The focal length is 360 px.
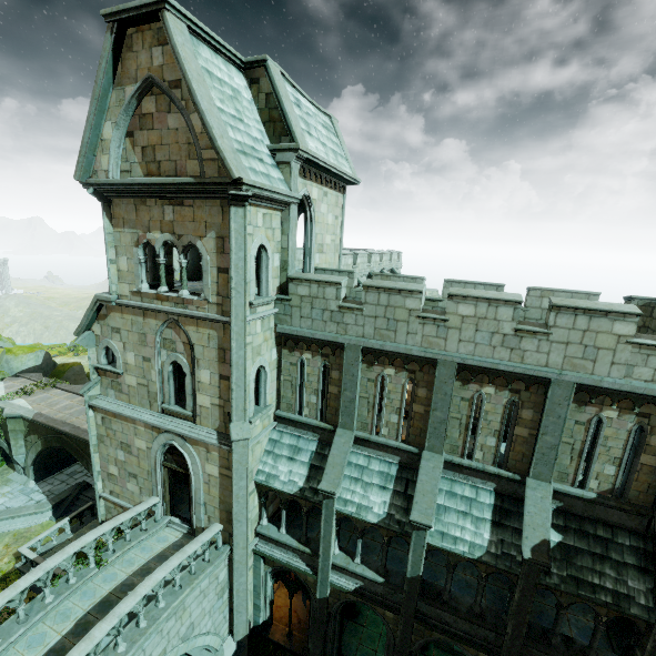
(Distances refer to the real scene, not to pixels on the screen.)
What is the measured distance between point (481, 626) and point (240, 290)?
13.4m

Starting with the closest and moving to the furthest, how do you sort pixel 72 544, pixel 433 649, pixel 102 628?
1. pixel 102 628
2. pixel 72 544
3. pixel 433 649

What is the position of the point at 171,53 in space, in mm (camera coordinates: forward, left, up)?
(10130, 4447, 7775)

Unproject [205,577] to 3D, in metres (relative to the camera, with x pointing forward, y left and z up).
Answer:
(12.05, 4.19, -8.57)

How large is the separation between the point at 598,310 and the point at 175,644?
16.3 metres

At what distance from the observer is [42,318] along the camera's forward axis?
76.3m

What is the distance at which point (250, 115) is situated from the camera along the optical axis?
12.3 meters

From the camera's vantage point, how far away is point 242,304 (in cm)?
1137

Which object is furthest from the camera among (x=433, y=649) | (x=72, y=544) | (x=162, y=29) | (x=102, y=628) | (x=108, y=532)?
(x=433, y=649)

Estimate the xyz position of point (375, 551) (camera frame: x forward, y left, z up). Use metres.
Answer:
(14.93, -2.01, -9.44)

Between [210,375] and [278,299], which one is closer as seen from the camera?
[210,375]

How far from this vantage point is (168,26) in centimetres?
954

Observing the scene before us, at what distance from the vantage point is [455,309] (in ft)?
36.3

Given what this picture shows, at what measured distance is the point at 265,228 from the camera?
40.1 ft

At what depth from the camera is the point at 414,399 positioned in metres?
12.3

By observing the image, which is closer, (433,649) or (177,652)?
(177,652)

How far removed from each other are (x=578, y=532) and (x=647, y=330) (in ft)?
23.0

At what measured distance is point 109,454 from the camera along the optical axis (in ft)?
50.1

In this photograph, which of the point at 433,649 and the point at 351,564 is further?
the point at 433,649

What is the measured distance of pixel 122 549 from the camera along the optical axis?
1260cm

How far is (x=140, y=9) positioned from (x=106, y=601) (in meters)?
17.3

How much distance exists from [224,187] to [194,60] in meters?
3.56

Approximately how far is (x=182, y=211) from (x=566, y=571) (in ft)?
52.4
